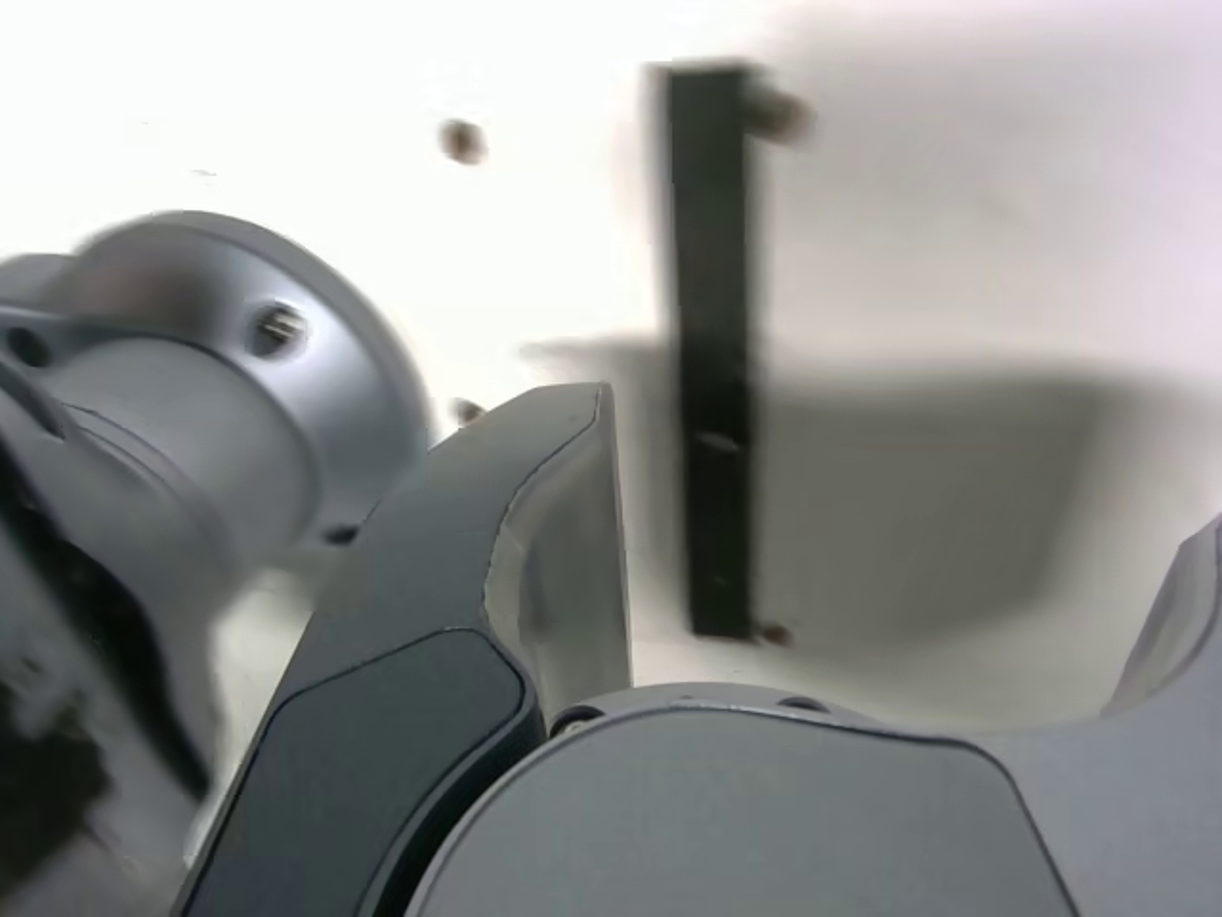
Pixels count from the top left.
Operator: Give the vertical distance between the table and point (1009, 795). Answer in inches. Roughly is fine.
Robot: Its height is 5 inches.
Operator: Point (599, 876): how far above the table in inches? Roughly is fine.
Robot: Its height is 5 inches.
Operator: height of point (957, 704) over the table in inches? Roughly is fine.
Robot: It's 0 inches up.
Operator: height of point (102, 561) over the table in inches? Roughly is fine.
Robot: Its height is 3 inches.
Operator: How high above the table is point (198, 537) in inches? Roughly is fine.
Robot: It's 2 inches up.
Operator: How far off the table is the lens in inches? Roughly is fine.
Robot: The camera is at 6 inches.
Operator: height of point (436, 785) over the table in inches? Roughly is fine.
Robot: It's 5 inches up.
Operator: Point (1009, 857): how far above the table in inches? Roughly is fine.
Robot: Its height is 5 inches.
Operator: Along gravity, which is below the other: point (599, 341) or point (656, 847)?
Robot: Point (599, 341) is lower.
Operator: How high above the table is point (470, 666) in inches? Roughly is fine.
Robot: Its height is 4 inches.
